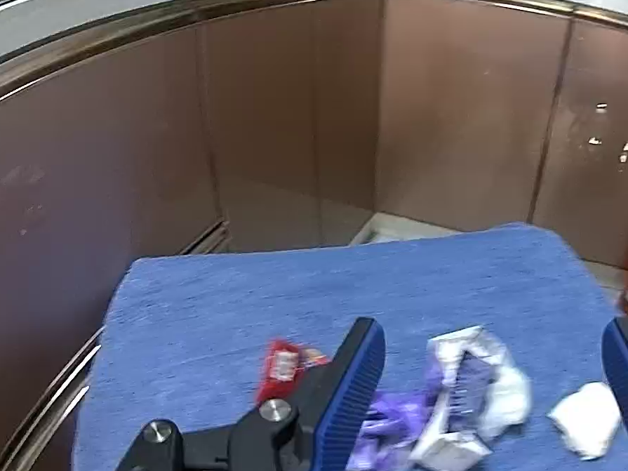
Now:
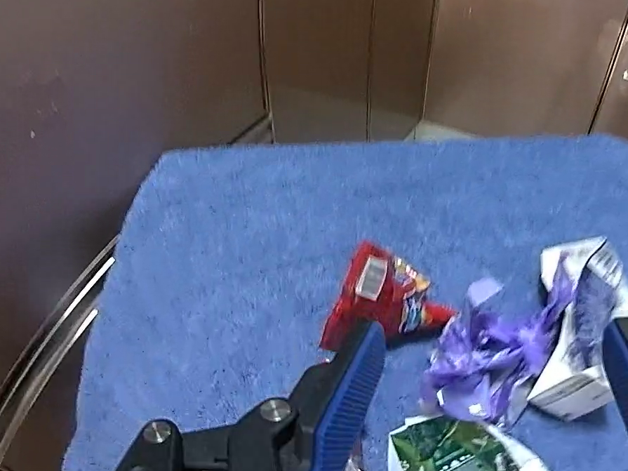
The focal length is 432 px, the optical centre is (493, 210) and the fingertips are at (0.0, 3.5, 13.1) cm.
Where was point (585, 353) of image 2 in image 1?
[460, 420]
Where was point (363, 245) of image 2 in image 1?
[277, 342]
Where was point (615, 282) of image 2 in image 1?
[495, 361]
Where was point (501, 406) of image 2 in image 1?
[388, 464]
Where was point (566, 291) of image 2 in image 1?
[442, 372]
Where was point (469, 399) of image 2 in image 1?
[358, 457]
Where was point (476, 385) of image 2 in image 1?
[363, 446]
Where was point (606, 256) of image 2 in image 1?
[484, 341]
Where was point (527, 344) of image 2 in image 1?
[408, 415]
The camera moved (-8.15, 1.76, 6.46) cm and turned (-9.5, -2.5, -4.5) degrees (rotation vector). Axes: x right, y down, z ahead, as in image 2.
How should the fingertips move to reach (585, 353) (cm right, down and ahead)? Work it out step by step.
In image 1: (460, 420)
Lens distortion: too large to triangulate
Depth ≈ 24.6 cm
Right of the camera ≈ 5.5 cm
Down from the camera ≈ 8.6 cm
From the fingertips = (right, down, depth) - fingertips = (5.5, 8.6, 24.6) - (0.0, 3.5, 13.1) = (5.5, 5.1, 11.5) cm
Would the fingertips close on that exact spot? no
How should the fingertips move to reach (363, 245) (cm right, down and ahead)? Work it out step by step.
In image 1: (277, 342)
Lens distortion: too large to triangulate
Depth ≈ 23.8 cm
Right of the camera ≈ -7.4 cm
Down from the camera ≈ 2.0 cm
From the fingertips = (right, down, depth) - fingertips = (-7.4, 2.0, 23.8) - (0.0, 3.5, 13.1) = (-7.4, -1.5, 10.7) cm
Would the fingertips close on that exact spot? no
